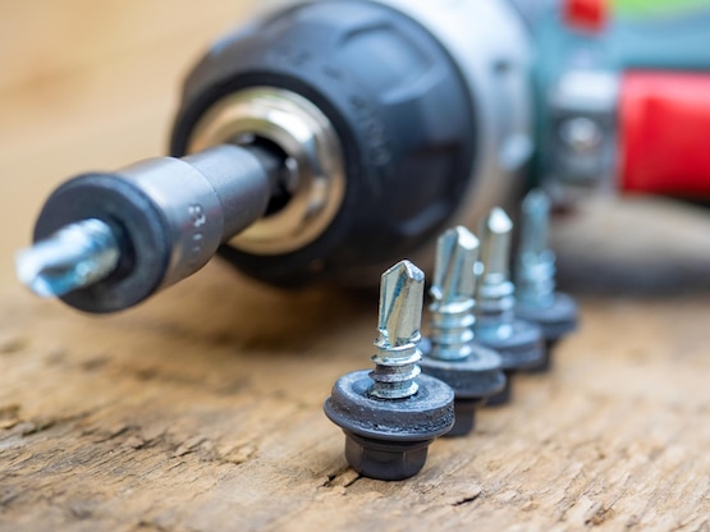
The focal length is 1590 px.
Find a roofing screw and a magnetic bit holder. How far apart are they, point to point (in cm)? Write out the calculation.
Roofing screw: pixel (392, 389), depth ~ 17.6 cm
Magnetic bit holder: pixel (142, 224), depth ~ 16.1 cm
Gap across the image ~ 3.1 cm
Depth gap = 17.6 - 16.1 = 1.5 cm
Distance = sqrt(gap across the image**2 + depth gap**2) = sqrt(3.1**2 + 1.5**2) = 3.4 cm
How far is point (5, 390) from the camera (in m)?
0.201
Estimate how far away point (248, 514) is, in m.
0.168
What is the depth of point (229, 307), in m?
0.244
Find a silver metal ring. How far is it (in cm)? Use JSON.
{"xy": [301, 163], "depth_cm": 20.0}
